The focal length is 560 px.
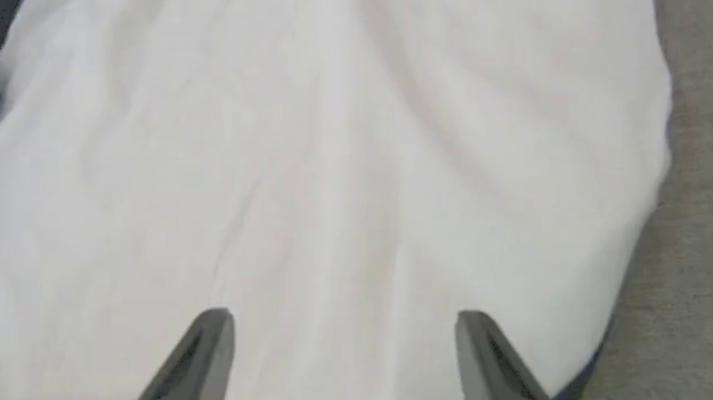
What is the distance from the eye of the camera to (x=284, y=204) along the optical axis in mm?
192

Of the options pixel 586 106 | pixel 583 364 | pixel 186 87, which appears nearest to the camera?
pixel 583 364

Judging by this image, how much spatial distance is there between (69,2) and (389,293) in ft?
0.84

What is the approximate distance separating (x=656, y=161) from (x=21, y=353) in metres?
0.22

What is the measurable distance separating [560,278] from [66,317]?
0.17 meters

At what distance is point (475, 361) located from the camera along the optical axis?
9.0 cm

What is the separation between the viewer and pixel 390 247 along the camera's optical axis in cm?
16.7

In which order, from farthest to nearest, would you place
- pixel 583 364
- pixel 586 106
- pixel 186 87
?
pixel 186 87
pixel 586 106
pixel 583 364

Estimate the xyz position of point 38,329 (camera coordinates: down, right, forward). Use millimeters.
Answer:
(47, -115, 196)

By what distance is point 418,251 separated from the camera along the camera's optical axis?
16.3 cm

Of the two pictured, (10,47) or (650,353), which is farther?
(10,47)

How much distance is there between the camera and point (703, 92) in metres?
0.17

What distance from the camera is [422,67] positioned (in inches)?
7.95

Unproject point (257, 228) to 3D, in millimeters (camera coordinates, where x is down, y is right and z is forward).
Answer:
(10, -34, 190)

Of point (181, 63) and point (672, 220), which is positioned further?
point (181, 63)

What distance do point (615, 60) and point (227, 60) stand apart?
150mm

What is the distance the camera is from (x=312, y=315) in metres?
0.16

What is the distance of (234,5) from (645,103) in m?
0.18

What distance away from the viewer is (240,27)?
0.25 m

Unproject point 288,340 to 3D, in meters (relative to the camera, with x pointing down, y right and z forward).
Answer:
(0.042, -0.020, 0.164)

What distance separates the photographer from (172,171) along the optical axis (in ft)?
0.71

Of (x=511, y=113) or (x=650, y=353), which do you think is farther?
(x=511, y=113)

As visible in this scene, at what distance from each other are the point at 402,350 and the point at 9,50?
0.28m
